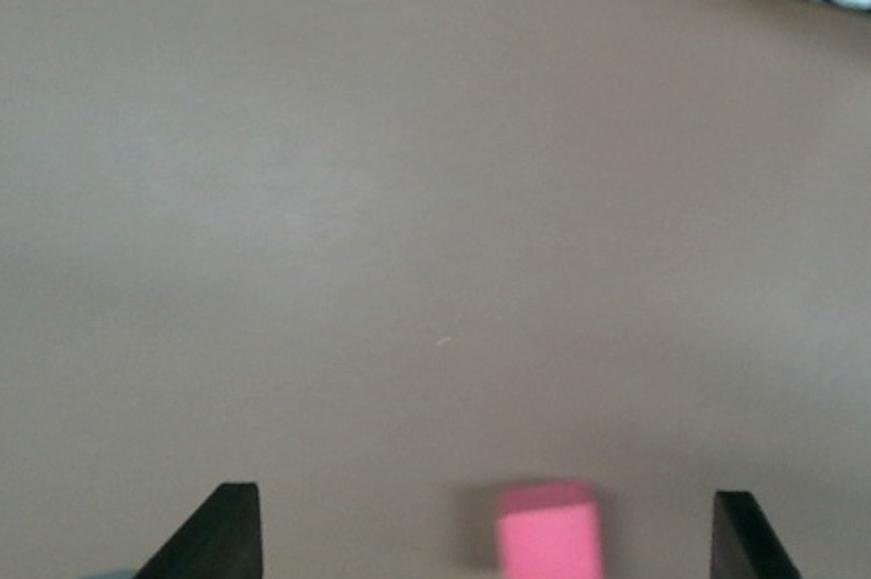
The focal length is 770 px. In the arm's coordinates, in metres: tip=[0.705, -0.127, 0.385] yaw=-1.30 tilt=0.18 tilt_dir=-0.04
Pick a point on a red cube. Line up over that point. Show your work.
Red cube: at (550, 546)
Where the gripper would land: (492, 376)
Offset right in the picture: about 0.036 m
Offset up in the picture: about -0.105 m
Picture right, in the arm's axes = (cos(yaw), sin(yaw)) = (cos(-1.30), sin(-1.30)) = (0.267, -0.964)
Picture up, in the arm's axes = (-sin(yaw), cos(yaw)) = (0.964, 0.267)
Move = offset right * picture right + offset up * picture up = 0.036 * (0.267, -0.964) + (-0.105) * (0.964, 0.267) = (-0.092, -0.063) m
New position = tip + move = (0.705, -0.127) + (-0.092, -0.063) = (0.613, -0.190) m
Distance to move = sqrt((-0.092)^2 + (-0.063)^2) = 0.112 m
Lined up to begin with (within 0.02 m)? 0.112 >= 0.02, so no
